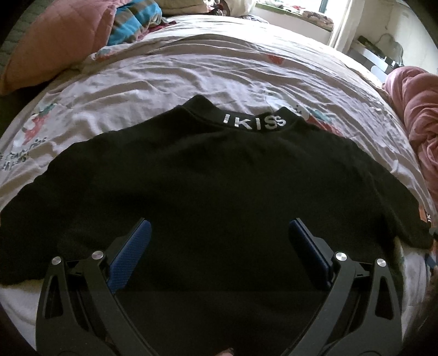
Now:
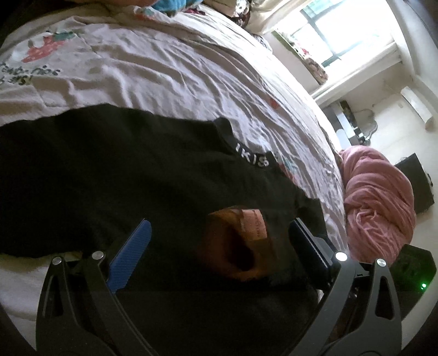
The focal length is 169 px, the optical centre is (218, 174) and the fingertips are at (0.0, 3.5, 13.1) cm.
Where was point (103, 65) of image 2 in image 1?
[73, 115]
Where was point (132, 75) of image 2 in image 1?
[100, 108]
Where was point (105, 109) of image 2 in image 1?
[72, 149]
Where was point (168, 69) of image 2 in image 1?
[132, 85]
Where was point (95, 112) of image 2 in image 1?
[64, 155]
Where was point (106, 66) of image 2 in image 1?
[76, 114]
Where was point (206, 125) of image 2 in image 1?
[172, 113]
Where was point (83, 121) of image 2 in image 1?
[58, 166]
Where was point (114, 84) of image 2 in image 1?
[83, 124]
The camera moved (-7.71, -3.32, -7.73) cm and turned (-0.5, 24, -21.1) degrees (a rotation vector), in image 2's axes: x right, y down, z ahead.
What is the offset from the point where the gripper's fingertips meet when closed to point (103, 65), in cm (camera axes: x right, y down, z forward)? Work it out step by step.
Same point in image 1: (73, 115)
Lens distortion: too large to triangulate
Estimated depth ≈ 16.3 cm
Right of the camera ≈ -16.7 cm
Down from the camera ≈ -15.8 cm
From the fingertips = (right, down, depth) - fingertips = (-16.7, -15.8, 16.3) - (0.0, 3.5, 13.1) = (-16.7, -19.3, 3.2) cm
Would the fingertips close on that exact spot? no
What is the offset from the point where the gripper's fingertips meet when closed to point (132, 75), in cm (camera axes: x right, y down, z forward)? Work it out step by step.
Same point in image 1: (100, 108)
Lens distortion: too large to triangulate
Estimated depth ≈ 19.7 cm
Right of the camera ≈ -12.8 cm
Down from the camera ≈ -14.7 cm
From the fingertips = (right, down, depth) - fingertips = (-12.8, -14.7, 19.7) - (0.0, 3.5, 13.1) = (-12.8, -18.2, 6.6) cm
Would the fingertips close on that exact spot? no
